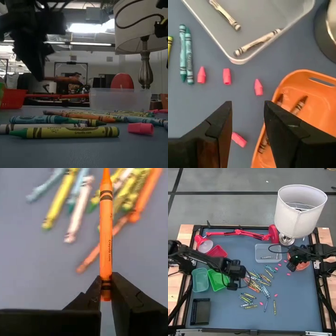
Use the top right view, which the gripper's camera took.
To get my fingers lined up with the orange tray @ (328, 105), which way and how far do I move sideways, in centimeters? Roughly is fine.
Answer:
13cm to the right
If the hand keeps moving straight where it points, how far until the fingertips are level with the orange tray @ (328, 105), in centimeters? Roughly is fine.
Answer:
10cm
